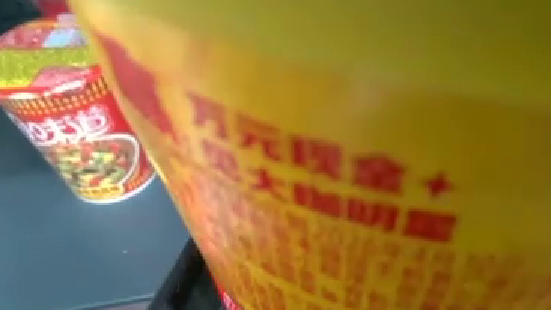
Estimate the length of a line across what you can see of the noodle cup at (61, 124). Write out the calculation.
Actual span ≈ 12.0 cm
Edges: (12, 31), (101, 201)
Span in the image = √((101 - 12)² + (201 - 31)²) = 192 px
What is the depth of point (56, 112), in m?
0.276
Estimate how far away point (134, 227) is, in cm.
33.2
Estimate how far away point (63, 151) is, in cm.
30.0
